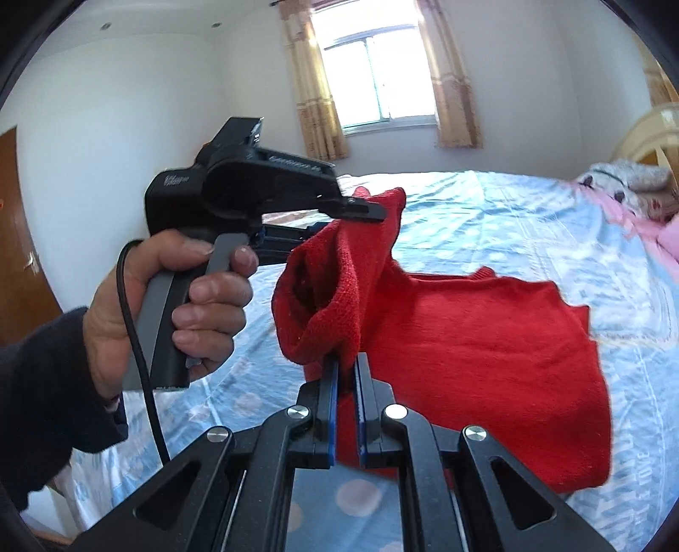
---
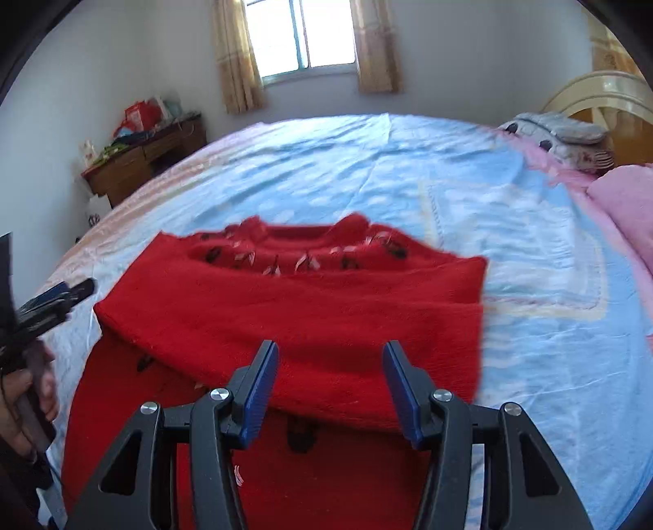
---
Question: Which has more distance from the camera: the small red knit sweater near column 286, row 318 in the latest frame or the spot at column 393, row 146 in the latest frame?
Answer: The spot at column 393, row 146 in the latest frame

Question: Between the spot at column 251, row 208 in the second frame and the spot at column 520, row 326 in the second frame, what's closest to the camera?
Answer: The spot at column 520, row 326 in the second frame

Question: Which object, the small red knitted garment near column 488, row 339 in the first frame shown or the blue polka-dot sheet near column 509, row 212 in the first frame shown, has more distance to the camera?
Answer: The blue polka-dot sheet

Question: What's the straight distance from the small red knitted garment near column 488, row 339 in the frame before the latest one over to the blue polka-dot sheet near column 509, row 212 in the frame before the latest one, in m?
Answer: 0.477 m

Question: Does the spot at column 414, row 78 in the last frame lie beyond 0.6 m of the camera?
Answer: Yes

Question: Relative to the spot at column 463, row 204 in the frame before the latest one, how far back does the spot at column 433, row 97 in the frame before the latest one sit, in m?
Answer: 0.862 m

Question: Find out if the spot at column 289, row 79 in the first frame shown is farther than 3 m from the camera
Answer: No

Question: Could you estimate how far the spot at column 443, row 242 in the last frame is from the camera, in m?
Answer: 0.254 m

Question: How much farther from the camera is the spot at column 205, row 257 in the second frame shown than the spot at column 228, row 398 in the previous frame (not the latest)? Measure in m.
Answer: 0.072 m

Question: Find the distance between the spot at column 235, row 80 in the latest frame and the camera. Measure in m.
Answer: 1.496 m

